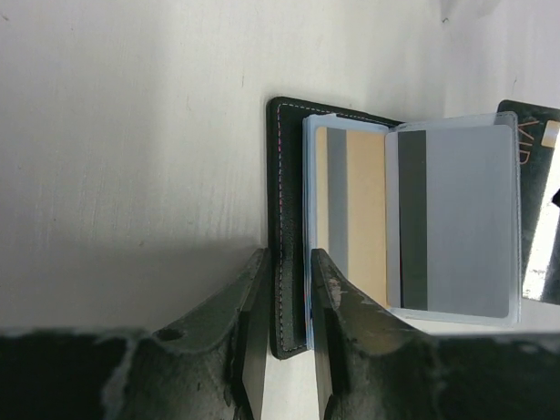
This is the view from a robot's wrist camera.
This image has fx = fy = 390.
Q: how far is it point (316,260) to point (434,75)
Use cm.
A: Approx. 17.2 centimeters
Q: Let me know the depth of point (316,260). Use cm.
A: Approx. 13.0 centimeters
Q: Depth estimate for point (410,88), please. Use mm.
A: Approx. 221 millimeters
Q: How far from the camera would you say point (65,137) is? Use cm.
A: Approx. 10.7 centimeters
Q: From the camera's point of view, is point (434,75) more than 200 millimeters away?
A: Yep
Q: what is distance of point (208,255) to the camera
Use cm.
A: Approx. 13.7 centimeters
